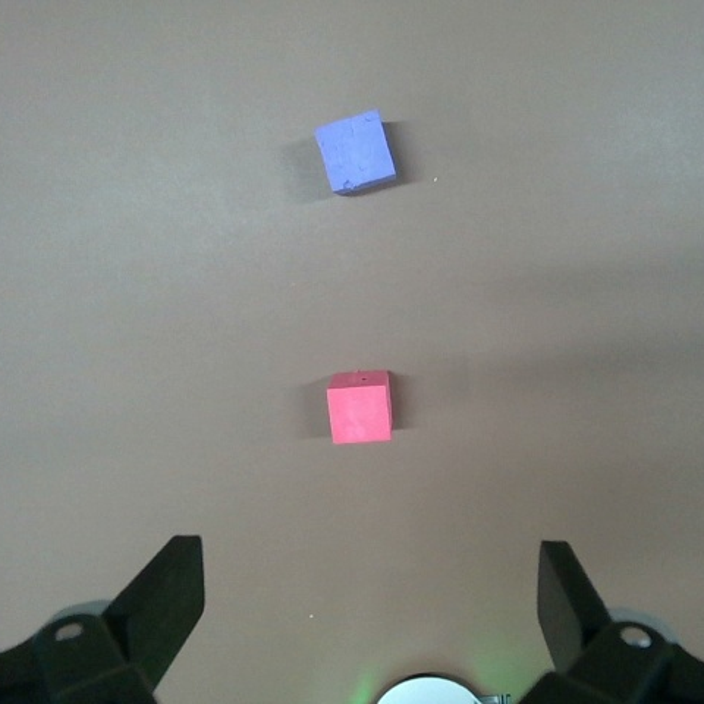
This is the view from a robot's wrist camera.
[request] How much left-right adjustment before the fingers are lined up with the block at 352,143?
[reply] left 4.1 cm
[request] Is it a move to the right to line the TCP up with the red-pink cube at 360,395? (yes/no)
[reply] no
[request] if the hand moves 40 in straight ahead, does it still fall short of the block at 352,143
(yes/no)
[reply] no
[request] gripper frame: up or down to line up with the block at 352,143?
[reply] up
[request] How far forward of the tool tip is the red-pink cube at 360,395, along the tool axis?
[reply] roughly 40.9 cm
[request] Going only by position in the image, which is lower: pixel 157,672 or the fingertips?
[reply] pixel 157,672
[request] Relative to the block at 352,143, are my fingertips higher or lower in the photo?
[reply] lower
